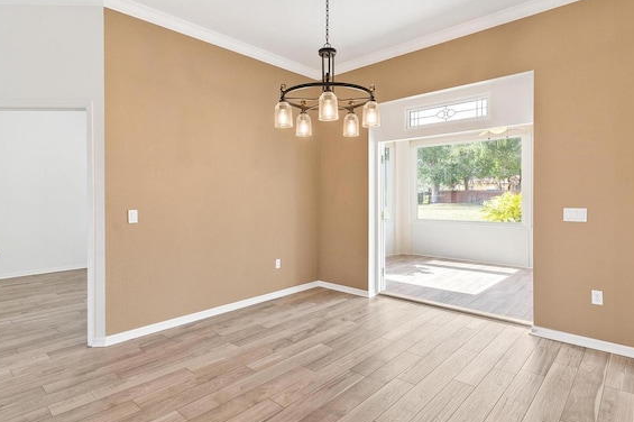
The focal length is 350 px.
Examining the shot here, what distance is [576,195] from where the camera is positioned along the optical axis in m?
3.10

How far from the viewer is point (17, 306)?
4519 millimetres

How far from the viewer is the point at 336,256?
201 inches

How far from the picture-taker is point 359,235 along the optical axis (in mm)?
4806

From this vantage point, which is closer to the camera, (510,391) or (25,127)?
(510,391)

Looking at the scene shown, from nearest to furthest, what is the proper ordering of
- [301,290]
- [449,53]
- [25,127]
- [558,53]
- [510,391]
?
[510,391] < [558,53] < [449,53] < [301,290] < [25,127]

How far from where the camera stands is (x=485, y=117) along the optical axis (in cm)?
372

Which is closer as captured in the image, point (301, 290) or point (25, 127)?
point (301, 290)

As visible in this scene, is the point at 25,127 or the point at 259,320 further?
the point at 25,127

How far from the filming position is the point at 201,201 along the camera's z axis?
3.94m

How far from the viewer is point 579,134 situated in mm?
3060

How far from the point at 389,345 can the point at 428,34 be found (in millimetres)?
3402

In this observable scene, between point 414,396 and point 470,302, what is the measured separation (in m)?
2.35

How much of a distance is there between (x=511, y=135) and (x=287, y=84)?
448 centimetres

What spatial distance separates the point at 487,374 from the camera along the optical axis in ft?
8.75

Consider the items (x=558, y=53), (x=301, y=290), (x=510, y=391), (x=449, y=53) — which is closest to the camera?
(x=510, y=391)

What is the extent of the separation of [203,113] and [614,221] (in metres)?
4.12

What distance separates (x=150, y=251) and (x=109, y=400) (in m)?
1.44

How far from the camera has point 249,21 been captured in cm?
366

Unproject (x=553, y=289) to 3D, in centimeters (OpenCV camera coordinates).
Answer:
(225, 74, 326)

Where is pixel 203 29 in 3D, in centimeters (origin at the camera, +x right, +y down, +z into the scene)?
(-125, -201, 383)

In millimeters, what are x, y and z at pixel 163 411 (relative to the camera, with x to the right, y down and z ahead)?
(-988, 1288, 2315)

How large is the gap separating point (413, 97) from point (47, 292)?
5.75 metres
